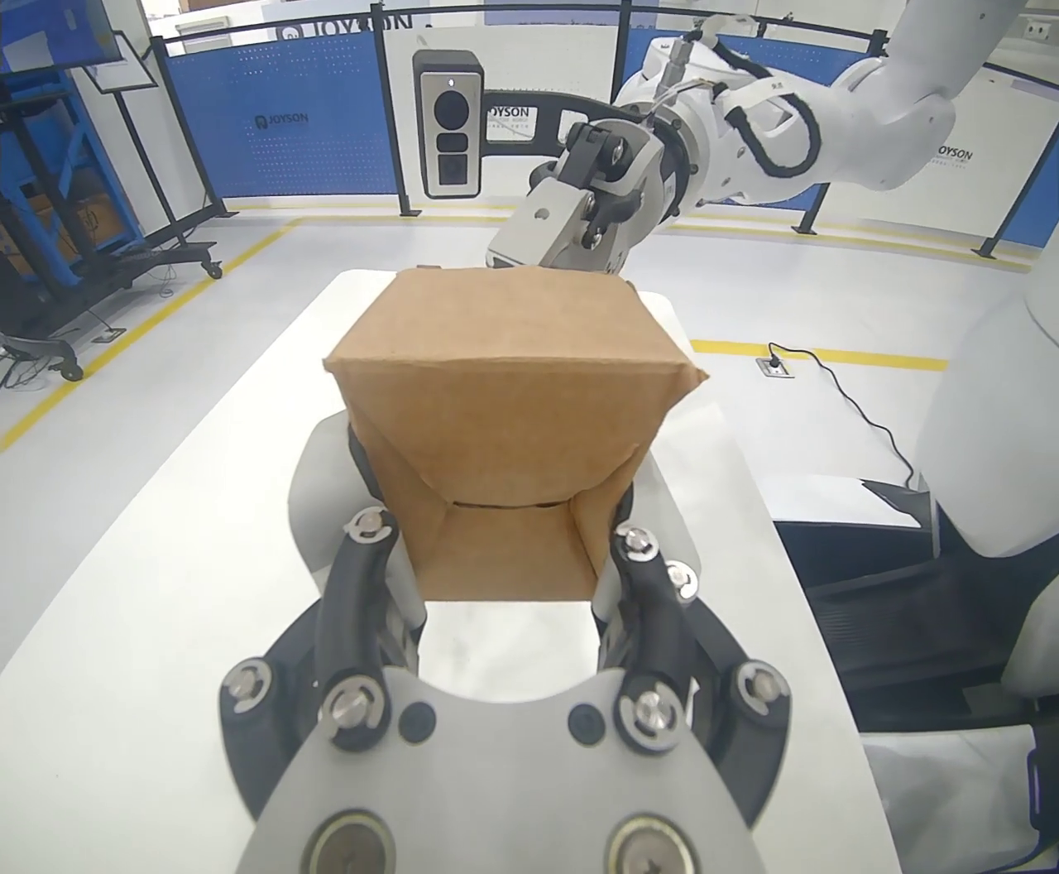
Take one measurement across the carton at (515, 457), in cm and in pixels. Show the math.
True span ≈ 10.0 cm
Opposite edges: (515, 269), (515, 600)
Apparent span = 600 − 269 = 331 px
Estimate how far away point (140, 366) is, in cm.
158.1
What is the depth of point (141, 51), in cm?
219.6
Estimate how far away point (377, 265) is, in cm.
227.3
